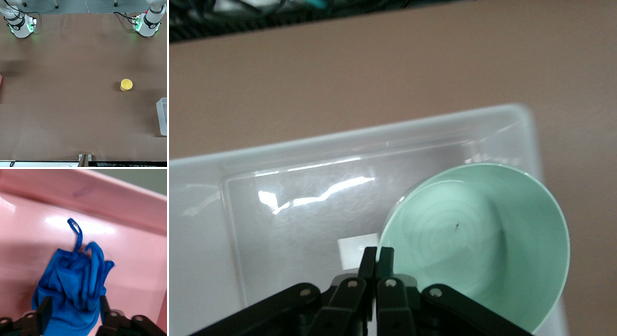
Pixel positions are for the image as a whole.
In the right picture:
viewer distance to pixel (483, 299)	198mm.
viewer distance to the box at (345, 140)	230mm.
pixel (445, 116) depth (from camera)	219mm.
the white sticker at (349, 248) or the bowl at (477, 245) farther away	The white sticker.
pixel (191, 275) depth estimate	302mm.
measured depth of pixel (183, 19)	319mm.
